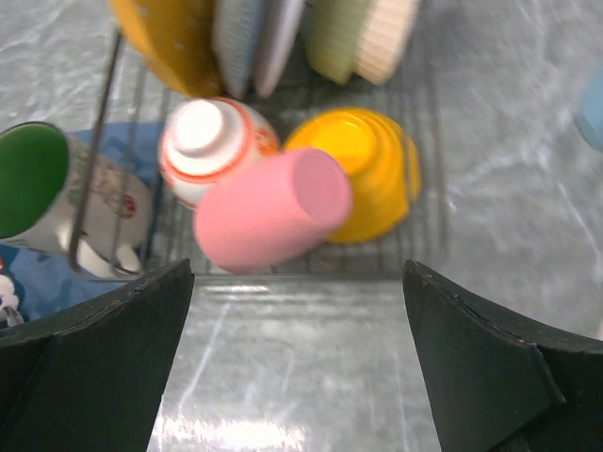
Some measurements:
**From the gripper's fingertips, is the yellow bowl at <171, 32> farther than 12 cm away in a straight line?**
yep

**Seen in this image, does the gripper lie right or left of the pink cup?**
right

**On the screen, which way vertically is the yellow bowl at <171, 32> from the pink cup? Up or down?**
up

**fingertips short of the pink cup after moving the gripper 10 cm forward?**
nope

